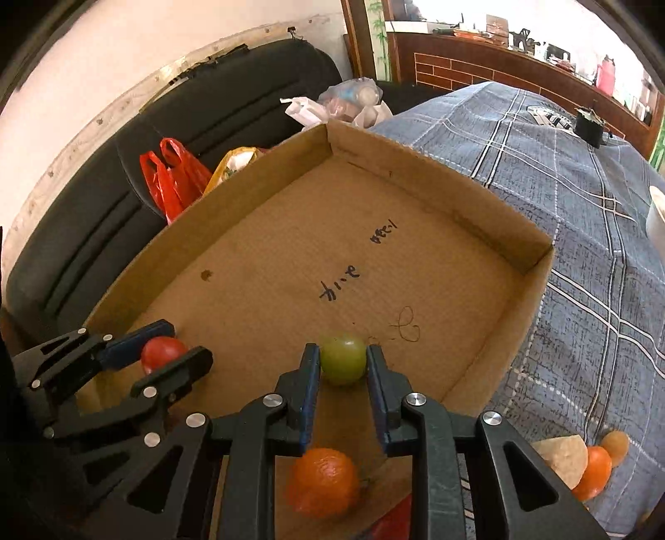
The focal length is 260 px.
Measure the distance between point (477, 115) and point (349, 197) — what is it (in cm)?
25.6

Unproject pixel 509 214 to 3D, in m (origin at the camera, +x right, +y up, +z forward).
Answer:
(0.103, 0.044, 0.126)

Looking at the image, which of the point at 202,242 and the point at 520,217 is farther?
the point at 202,242

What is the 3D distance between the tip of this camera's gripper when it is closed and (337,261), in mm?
62

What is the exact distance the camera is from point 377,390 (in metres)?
0.087

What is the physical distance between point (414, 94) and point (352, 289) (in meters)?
1.059

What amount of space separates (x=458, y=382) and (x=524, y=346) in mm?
52

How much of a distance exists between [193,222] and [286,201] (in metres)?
0.077

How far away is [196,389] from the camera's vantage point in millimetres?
133

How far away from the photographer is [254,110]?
2.571 feet

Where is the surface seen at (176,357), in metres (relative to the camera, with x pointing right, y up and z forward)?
(-0.086, -0.038, 0.112)

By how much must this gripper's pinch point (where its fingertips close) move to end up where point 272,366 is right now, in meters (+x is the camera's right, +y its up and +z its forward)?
(-0.039, -0.009, 0.006)

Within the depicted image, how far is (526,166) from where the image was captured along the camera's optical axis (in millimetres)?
197

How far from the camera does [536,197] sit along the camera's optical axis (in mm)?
174

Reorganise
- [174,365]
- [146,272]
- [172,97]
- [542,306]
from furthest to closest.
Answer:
[172,97] > [146,272] > [542,306] > [174,365]

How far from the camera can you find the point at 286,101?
70.7cm

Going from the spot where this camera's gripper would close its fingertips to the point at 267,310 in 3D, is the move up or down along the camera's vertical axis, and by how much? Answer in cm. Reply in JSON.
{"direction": "up", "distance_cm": 2.1}

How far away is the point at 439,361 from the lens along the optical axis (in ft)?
0.407

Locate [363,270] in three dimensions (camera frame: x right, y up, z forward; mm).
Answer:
(15, 9, 157)

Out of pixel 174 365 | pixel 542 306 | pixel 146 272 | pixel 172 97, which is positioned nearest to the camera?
pixel 174 365

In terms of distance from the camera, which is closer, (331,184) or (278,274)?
(278,274)

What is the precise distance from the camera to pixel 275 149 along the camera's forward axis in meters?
0.182

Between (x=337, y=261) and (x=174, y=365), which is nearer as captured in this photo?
(x=174, y=365)

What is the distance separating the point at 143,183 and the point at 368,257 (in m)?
0.881

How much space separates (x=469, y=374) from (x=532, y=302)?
4.9 centimetres

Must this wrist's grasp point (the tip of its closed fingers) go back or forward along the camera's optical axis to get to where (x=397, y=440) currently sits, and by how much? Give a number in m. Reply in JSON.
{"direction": "back", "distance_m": 0.064}

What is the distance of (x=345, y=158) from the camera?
0.695ft
